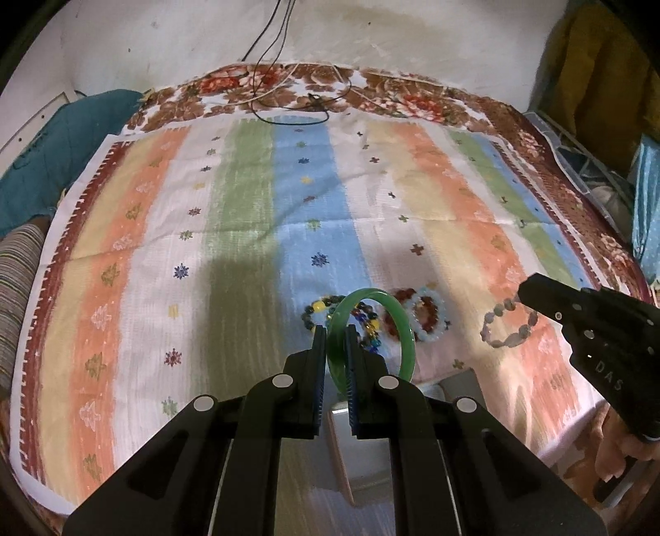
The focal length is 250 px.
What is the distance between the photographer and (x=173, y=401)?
201 millimetres

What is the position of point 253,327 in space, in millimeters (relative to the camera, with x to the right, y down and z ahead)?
(-90, 61, 268)

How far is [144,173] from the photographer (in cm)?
39.3

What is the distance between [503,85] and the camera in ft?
2.414

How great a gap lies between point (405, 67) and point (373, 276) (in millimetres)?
911

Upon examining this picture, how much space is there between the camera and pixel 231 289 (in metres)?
0.291

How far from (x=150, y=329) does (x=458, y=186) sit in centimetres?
59.9

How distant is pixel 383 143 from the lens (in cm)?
52.4

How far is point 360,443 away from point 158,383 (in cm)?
22.3

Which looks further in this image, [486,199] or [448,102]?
[448,102]

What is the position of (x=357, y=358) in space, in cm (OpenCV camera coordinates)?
(0.9, 3.3, 9.3)

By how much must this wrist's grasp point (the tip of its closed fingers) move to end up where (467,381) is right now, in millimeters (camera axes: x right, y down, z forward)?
(124, 68, 67)

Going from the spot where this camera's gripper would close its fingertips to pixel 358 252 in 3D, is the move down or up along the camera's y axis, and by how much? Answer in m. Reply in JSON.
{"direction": "up", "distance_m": 0.061}

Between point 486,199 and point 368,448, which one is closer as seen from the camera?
point 368,448

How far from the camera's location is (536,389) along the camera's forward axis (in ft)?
0.825

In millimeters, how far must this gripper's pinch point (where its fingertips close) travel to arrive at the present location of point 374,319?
171

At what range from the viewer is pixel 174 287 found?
0.908 ft

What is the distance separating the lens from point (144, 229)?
0.319m

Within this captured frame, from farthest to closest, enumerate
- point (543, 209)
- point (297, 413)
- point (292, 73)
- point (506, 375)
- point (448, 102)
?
1. point (448, 102)
2. point (292, 73)
3. point (543, 209)
4. point (506, 375)
5. point (297, 413)

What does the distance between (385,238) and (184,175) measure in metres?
0.385

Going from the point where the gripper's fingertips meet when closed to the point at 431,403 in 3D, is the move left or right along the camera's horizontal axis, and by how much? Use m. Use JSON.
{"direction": "right", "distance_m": 0.030}

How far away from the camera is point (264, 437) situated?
5.0 centimetres

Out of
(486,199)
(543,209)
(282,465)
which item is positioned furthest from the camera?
(543,209)

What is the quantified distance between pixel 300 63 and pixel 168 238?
0.773m

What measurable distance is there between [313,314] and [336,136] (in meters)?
0.421

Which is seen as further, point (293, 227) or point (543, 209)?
point (543, 209)

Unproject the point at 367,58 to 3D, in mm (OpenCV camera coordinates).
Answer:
(121, -781, 677)
